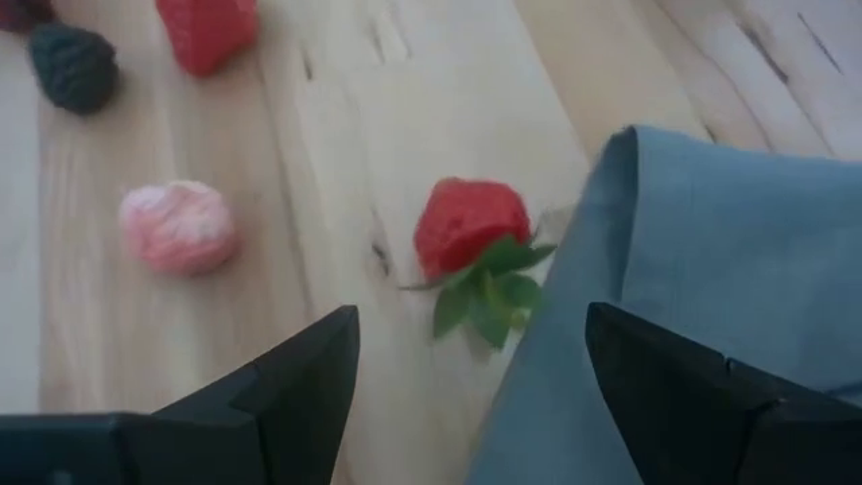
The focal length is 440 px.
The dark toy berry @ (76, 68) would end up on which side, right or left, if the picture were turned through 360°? left
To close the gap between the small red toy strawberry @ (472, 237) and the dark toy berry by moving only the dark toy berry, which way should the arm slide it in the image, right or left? right
